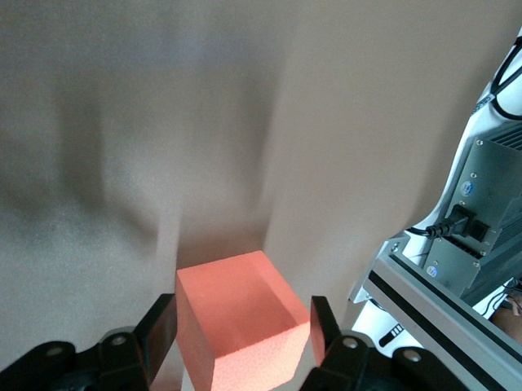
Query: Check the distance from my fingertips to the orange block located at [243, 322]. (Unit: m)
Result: 0.004 m
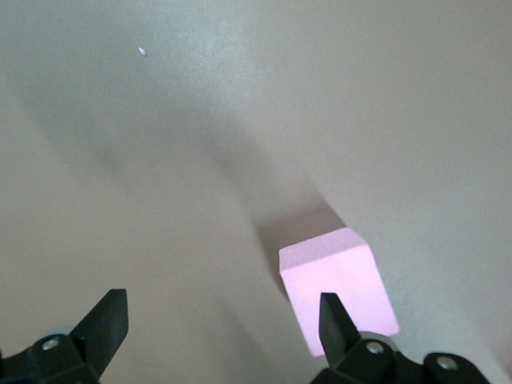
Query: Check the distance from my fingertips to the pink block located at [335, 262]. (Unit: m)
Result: 0.085 m
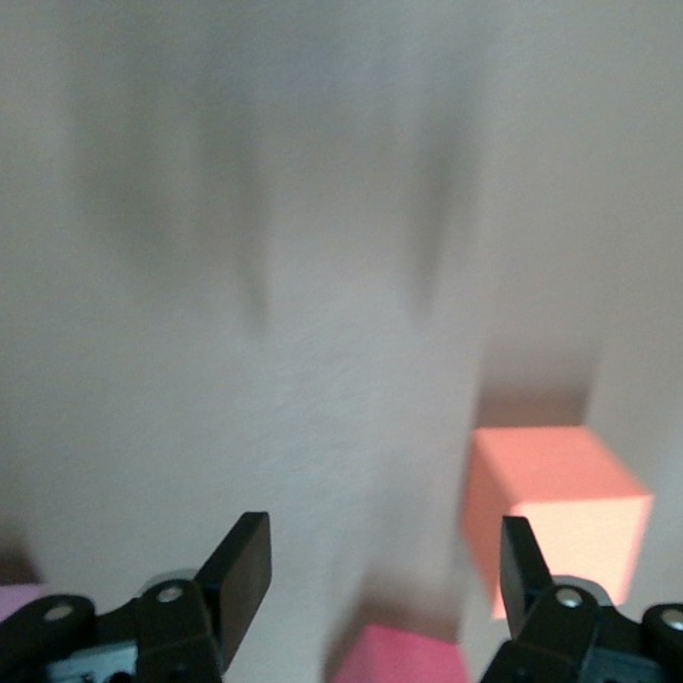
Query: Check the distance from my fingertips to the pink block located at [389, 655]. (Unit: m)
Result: 0.160 m
